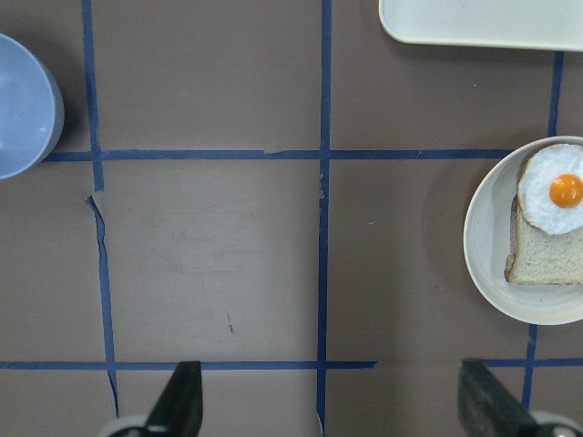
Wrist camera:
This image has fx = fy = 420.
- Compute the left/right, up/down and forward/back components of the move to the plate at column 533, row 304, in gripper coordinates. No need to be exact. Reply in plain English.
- It's 25 centimetres to the right, 7 centimetres down and 30 centimetres forward.
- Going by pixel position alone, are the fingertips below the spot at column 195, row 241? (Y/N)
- Y.
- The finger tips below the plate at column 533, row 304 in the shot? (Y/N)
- Y.
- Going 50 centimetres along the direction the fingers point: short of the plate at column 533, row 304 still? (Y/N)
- N.
